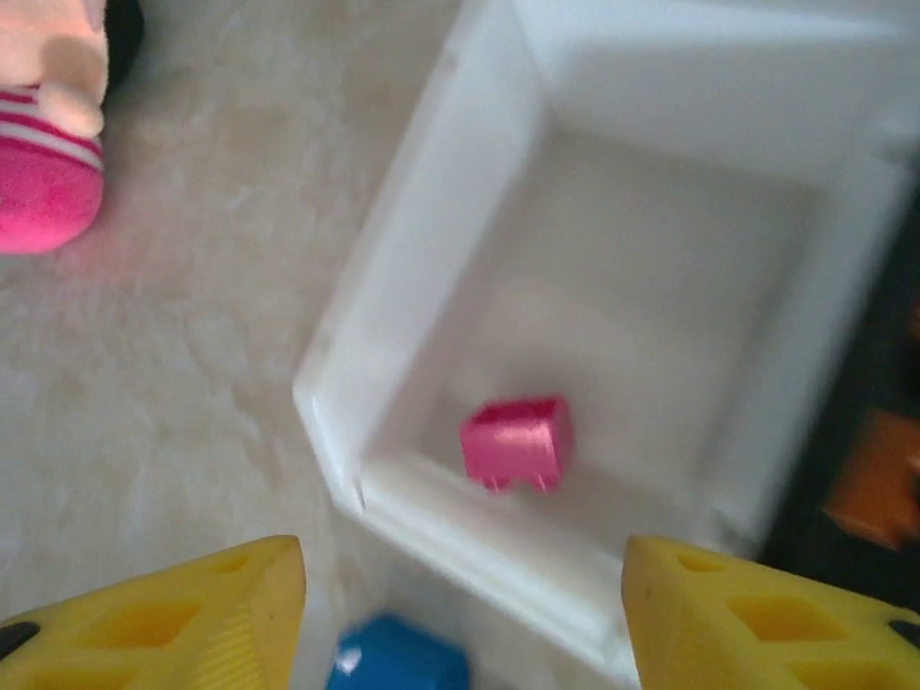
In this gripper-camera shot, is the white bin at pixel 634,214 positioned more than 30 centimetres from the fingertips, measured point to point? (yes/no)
no

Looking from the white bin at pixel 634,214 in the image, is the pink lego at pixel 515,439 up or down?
down

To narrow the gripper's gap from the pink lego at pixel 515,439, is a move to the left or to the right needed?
right

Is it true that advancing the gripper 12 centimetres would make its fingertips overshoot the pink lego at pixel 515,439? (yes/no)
yes

